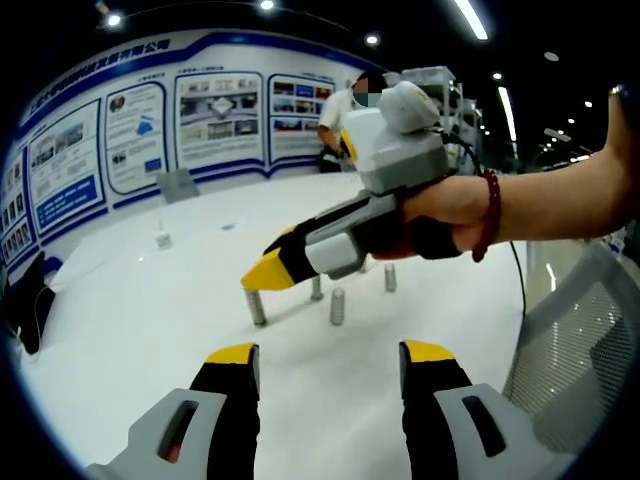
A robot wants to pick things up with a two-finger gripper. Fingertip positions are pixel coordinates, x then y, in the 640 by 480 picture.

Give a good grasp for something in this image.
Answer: [[377, 276], [401, 277]]

